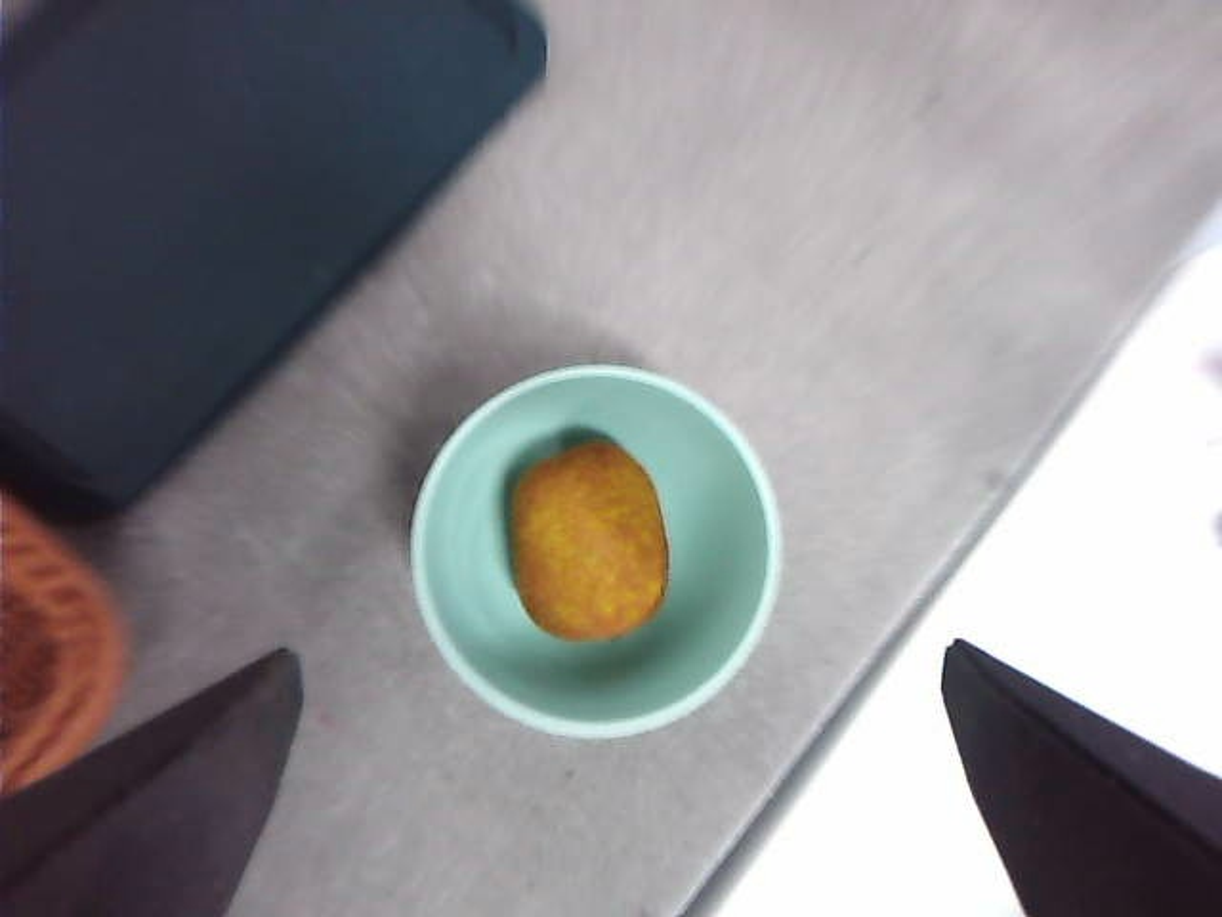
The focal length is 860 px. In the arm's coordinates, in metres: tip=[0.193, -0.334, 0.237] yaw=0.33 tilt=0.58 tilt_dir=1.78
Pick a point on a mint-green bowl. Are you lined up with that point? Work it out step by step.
Mint-green bowl: pixel (461, 575)
Spot straight below the gripper: (589, 659)
Error right in the picture ≈ -0.045 m
Error up in the picture ≈ 0.029 m
Picture right, in the arm's axes = (cos(yaw), sin(yaw)) = (cos(0.33), sin(0.33)) = (0.946, 0.324)
Picture up, in the arm's axes = (-sin(yaw), cos(yaw)) = (-0.324, 0.946)
Move = error right × picture right + error up × picture up = -0.045 × (0.946, 0.324) + 0.029 × (-0.324, 0.946) = (-0.052, 0.013) m
New position = tip + move = (0.193, -0.334) + (-0.052, 0.013) = (0.141, -0.321) m
Distance to move = √((-0.052)² + 0.013²) = 0.054 m
Lined up (within 0.02 m)? 0.054 ≥ 0.02, so no
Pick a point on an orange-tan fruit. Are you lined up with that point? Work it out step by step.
Orange-tan fruit: pixel (587, 537)
Spot straight below the gripper: (589, 659)
Error right in the picture ≈ -0.002 m
Error up in the picture ≈ 0.041 m
Picture right, in the arm's axes = (cos(yaw), sin(yaw)) = (cos(0.33), sin(0.33)) = (0.946, 0.324)
Picture up, in the arm's axes = (-sin(yaw), cos(yaw)) = (-0.324, 0.946)
Move = error right × picture right + error up × picture up = -0.002 × (0.946, 0.324) + 0.041 × (-0.324, 0.946) = (-0.015, 0.038) m
New position = tip + move = (0.193, -0.334) + (-0.015, 0.038) = (0.178, -0.296) m
Distance to move = √((-0.015)² + 0.038²) = 0.041 m
Lined up (within 0.02 m)? 0.041 ≥ 0.02, so no
